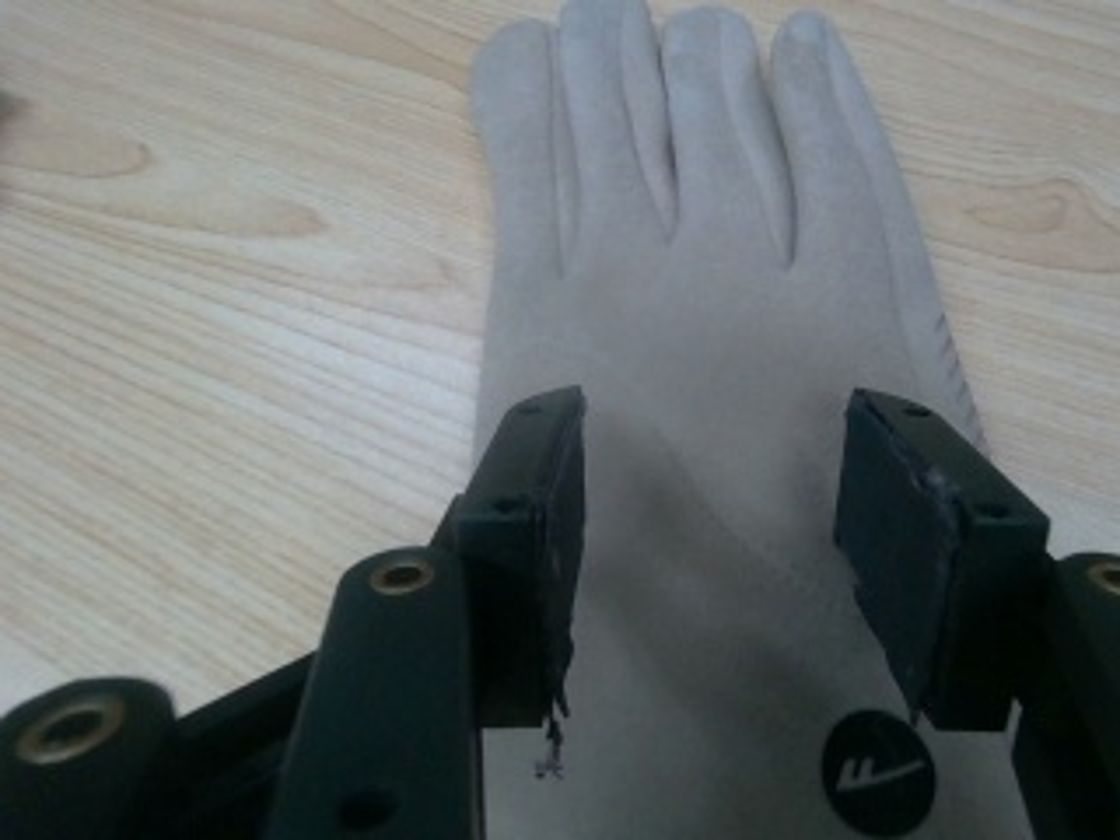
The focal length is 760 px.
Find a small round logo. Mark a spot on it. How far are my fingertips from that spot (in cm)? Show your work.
Where the fingertips would meet: at (699, 463), depth ≈ 11.2 cm
Small round logo: at (873, 757), depth ≈ 9.1 cm
Forward = object depth - fingertip depth = 9.1 - 11.2 = -2.1 cm
Right of the fingertips ≈ 1.9 cm
Down from the fingertips ≈ 3.4 cm
Straight-line distance = √(forward² + right² + down²) = √((-2.1)² + 1.9² + 3.4²) = 4.4 cm
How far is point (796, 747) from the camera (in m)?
0.09
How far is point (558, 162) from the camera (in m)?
0.16
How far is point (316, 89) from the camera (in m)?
0.19
